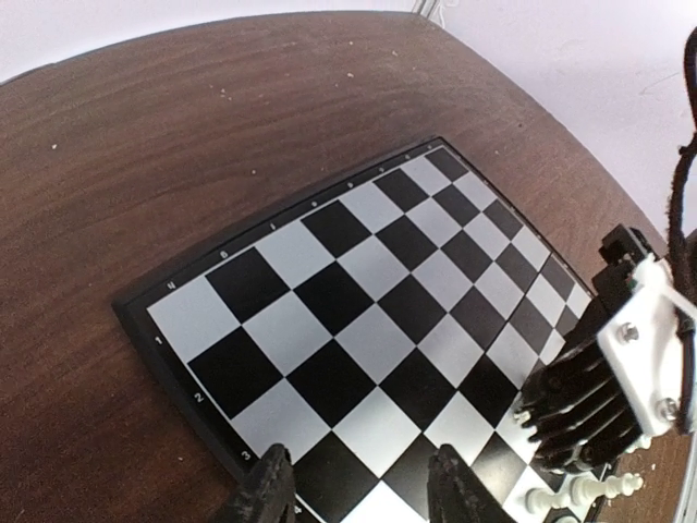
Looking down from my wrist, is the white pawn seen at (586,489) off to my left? no
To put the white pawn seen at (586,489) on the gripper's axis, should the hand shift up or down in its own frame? Down.
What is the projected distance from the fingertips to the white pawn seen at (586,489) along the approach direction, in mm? About 34 millimetres.
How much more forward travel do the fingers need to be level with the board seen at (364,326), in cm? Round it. 9 centimetres forward.
